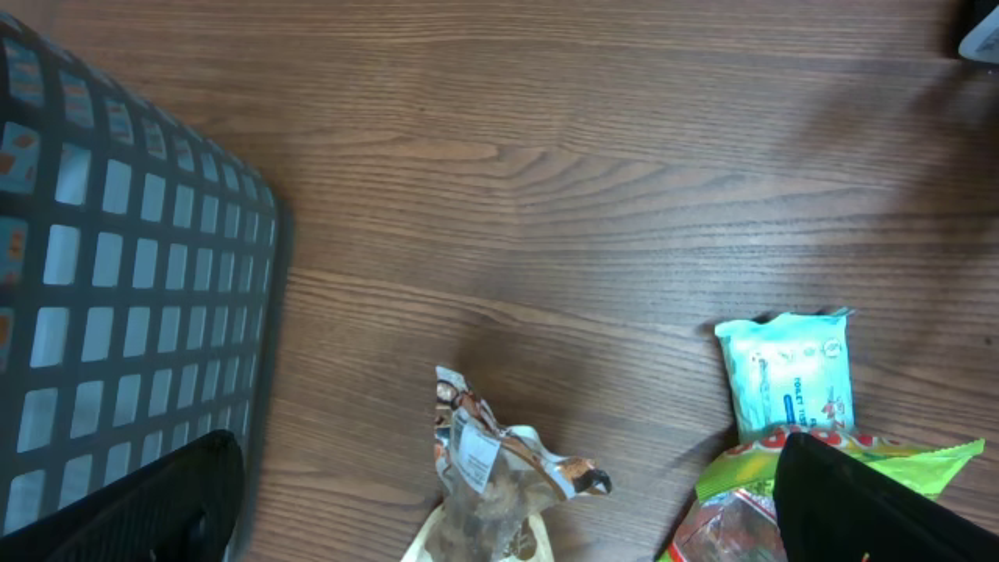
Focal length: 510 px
the brown packet seen at (508, 500) distance (gripper tips):
23.7 cm
the green packet seen at (921, 467) L/R:
Right
Euclidean distance to the teal packet seen at (785, 353) from fingertips:
29.4 cm
distance from camera to the green packet seen at (921, 467):
26.9 cm
